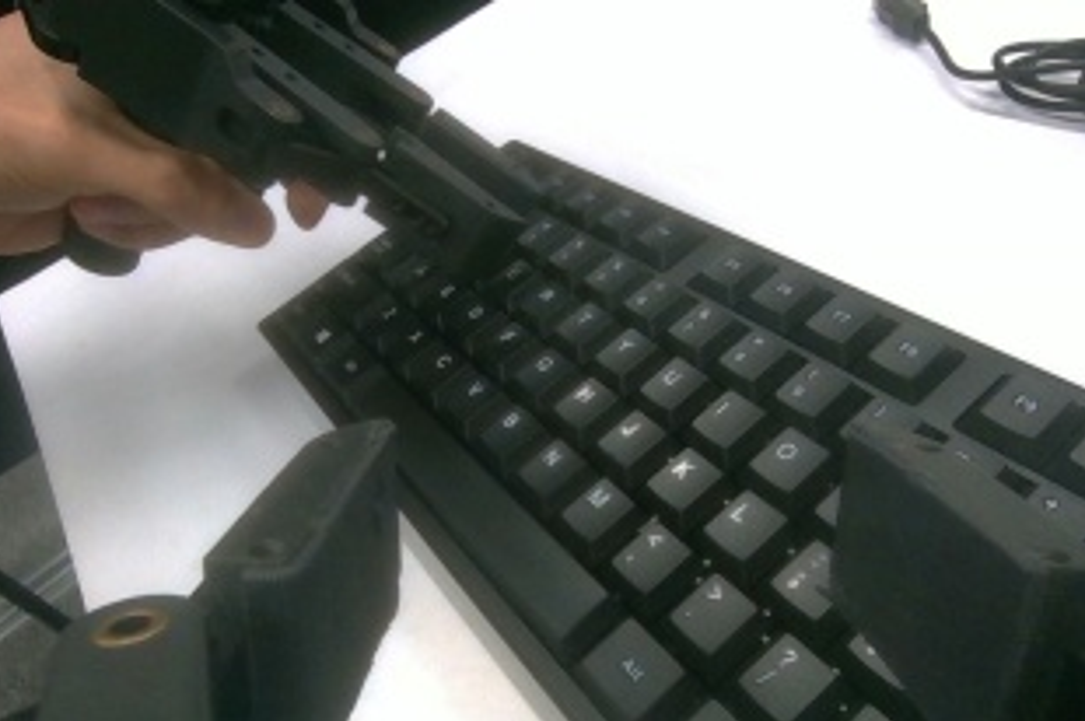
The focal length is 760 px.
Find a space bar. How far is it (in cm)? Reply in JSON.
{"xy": [547, 586], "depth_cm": 17.2}
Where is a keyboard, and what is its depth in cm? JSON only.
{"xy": [624, 386], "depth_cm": 20.4}
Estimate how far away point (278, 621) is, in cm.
6.8
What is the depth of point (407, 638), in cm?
19.6
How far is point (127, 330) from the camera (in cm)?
33.8
